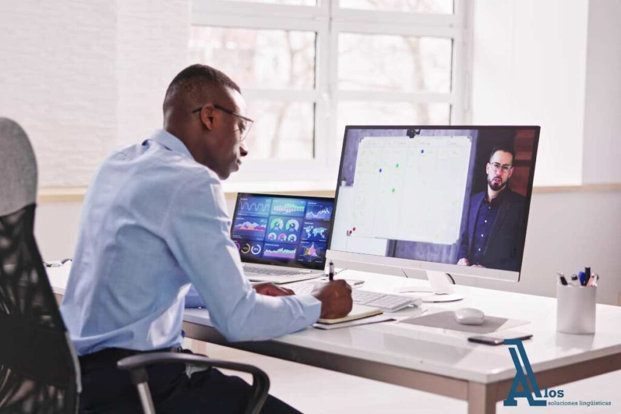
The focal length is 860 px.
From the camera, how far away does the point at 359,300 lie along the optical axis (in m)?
2.15

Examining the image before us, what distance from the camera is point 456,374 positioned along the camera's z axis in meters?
1.51

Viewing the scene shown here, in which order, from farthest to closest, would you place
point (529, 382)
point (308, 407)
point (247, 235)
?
point (308, 407)
point (247, 235)
point (529, 382)

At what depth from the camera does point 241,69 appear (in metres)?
4.83

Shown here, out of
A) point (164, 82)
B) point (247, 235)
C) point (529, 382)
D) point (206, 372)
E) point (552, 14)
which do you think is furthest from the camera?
point (552, 14)

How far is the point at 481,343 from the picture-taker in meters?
1.72

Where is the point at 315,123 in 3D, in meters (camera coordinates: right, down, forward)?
(0.03, -0.49, 5.05)

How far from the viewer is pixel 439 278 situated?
2412 mm

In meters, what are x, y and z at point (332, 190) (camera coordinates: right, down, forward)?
(0.11, -0.08, 4.40)

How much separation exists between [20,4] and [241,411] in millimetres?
2710

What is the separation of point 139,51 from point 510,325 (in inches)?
111

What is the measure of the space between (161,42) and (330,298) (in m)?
2.67

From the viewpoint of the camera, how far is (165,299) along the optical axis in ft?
5.82

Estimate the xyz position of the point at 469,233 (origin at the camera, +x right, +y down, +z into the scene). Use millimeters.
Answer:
(401, 66, 2162)

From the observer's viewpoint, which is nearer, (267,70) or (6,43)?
(6,43)

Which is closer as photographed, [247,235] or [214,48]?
[247,235]

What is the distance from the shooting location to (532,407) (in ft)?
11.9

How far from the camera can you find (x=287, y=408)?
194cm

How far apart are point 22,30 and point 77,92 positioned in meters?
0.36

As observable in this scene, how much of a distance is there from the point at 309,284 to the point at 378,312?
38cm

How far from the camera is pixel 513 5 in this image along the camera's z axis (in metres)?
5.40

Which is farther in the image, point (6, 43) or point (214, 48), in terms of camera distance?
point (214, 48)

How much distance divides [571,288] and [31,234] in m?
1.11
